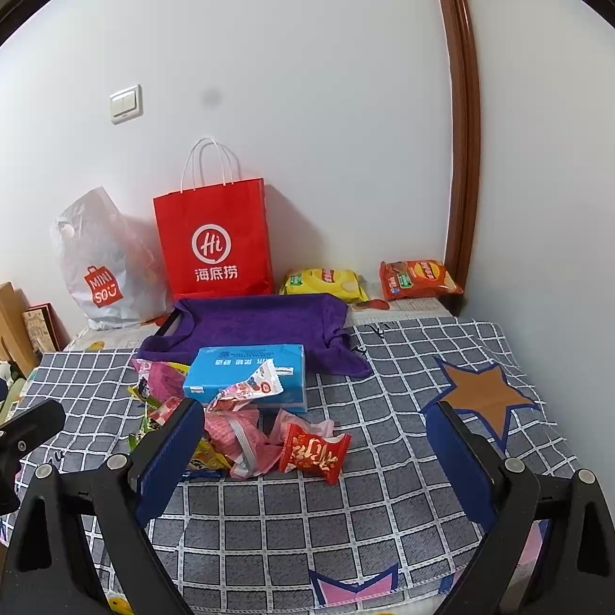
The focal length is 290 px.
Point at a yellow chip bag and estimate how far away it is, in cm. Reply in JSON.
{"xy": [341, 283], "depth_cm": 64.7}
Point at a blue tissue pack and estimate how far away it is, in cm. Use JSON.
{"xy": [218, 368], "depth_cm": 36.4}
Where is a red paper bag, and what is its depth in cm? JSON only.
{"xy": [213, 229], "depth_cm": 54.3}
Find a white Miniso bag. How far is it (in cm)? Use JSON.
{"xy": [113, 276], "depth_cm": 51.6}
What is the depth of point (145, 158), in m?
0.522
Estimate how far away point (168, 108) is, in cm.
46.6
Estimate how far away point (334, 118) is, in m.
0.528
